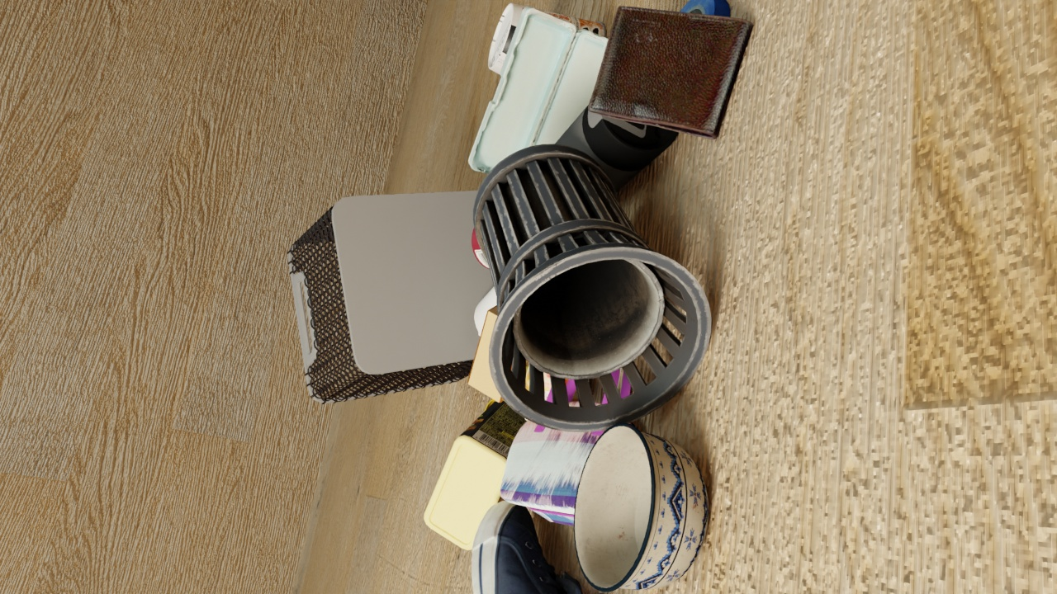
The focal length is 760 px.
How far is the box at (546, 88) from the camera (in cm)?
89.7
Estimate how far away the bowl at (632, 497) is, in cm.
54.0
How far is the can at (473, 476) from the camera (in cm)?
80.6
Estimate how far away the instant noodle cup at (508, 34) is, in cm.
99.5
